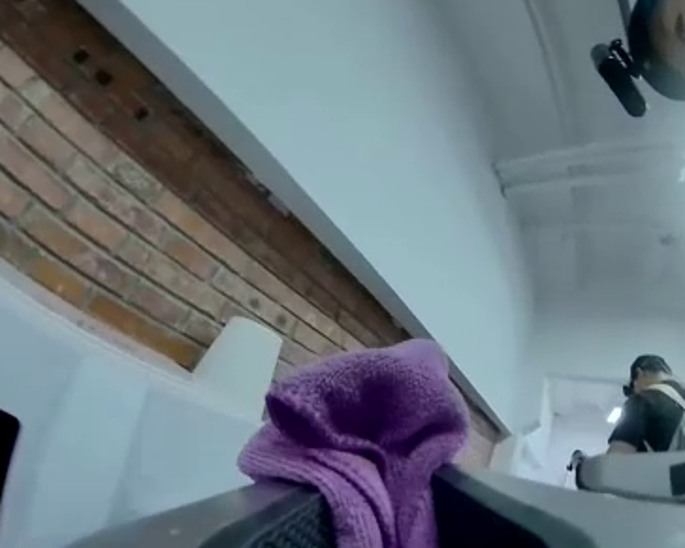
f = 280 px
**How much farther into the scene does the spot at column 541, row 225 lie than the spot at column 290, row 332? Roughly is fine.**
1.4 m

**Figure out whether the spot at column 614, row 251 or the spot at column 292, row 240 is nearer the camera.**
The spot at column 292, row 240

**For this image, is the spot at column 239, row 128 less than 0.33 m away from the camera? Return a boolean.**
False

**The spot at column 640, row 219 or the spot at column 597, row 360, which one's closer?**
The spot at column 640, row 219

